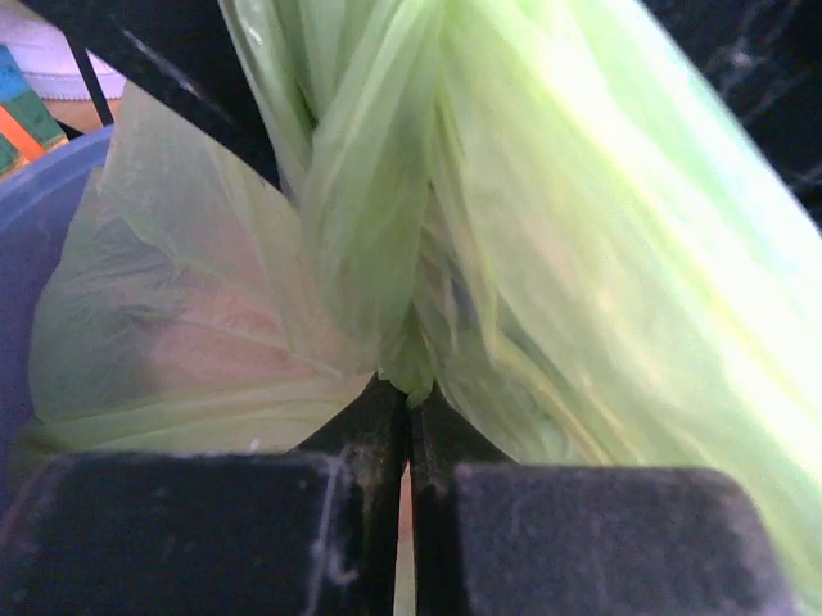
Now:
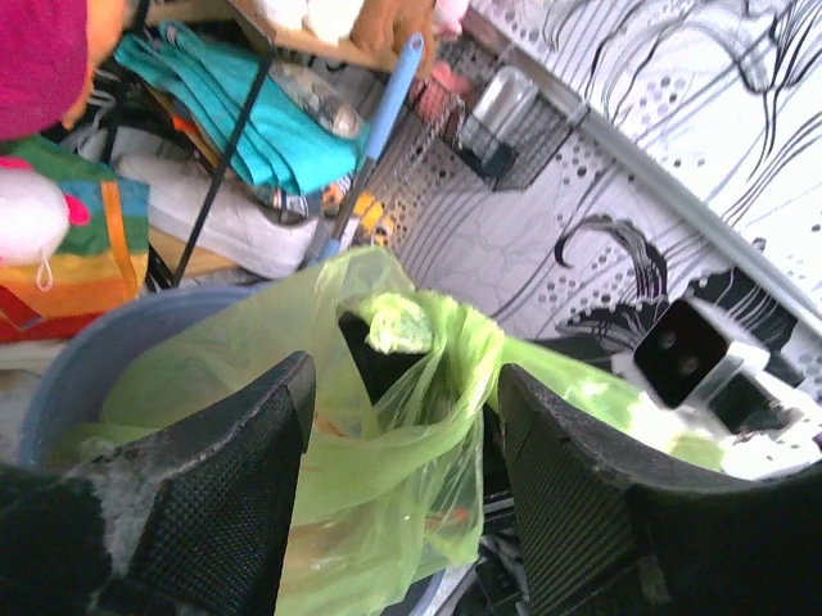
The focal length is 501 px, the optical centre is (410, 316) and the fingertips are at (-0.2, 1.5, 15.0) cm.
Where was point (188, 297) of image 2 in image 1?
[37, 182]
